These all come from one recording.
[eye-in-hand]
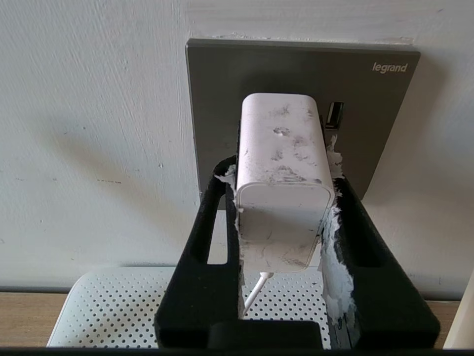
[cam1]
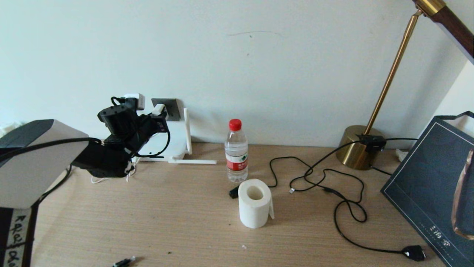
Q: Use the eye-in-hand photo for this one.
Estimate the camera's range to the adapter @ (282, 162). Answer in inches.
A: 4.1
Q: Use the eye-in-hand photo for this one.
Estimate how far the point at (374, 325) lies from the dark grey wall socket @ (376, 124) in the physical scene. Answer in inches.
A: 3.8
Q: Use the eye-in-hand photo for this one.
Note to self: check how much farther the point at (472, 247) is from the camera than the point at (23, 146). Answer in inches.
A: 1.4
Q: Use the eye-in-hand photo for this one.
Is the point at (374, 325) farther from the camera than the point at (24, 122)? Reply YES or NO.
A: NO
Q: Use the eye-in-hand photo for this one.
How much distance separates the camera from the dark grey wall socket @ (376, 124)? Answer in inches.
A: 5.4
